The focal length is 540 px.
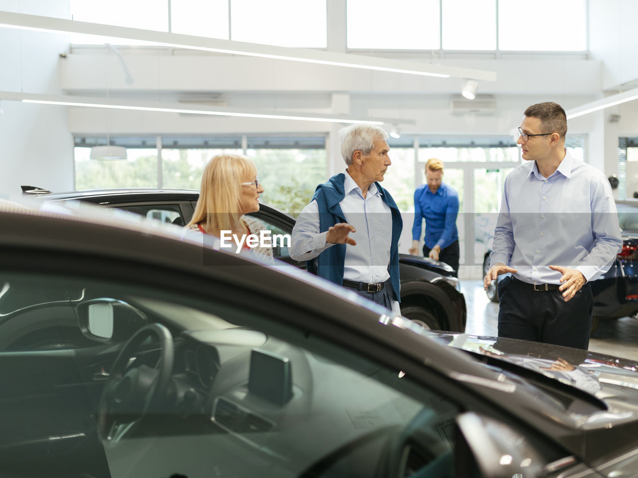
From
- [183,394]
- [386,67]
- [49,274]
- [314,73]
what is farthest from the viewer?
[314,73]

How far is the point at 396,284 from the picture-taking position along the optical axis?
2721 millimetres

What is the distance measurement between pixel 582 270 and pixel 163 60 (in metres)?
10.3

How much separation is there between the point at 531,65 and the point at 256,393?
12.3m

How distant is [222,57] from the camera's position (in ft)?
36.1

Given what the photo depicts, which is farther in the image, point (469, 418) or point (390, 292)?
point (390, 292)

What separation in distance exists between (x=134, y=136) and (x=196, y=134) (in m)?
1.31

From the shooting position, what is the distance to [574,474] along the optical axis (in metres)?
0.86

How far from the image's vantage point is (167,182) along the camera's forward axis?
1153 centimetres

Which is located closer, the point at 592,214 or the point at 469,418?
the point at 469,418

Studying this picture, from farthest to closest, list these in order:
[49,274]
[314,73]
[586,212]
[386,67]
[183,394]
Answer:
[314,73] > [386,67] > [586,212] > [183,394] > [49,274]

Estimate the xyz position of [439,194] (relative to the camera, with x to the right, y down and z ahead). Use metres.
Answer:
(1.35, -0.50, 6.12)

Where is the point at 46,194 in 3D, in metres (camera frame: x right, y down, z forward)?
(-1.52, -0.25, 3.01)

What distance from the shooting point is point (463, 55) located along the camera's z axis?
1209 centimetres

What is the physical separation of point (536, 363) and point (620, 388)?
0.21 m

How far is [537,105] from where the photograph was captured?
239 centimetres

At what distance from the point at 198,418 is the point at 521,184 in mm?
2106

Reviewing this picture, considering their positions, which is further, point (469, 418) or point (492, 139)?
point (492, 139)

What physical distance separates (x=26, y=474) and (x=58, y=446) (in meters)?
0.05

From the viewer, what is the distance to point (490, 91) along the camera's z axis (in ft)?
37.8

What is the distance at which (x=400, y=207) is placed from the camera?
11.8 meters

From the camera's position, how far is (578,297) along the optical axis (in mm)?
2375

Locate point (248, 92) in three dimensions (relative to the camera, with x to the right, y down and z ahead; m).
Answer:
(-1.47, -3.05, 11.28)
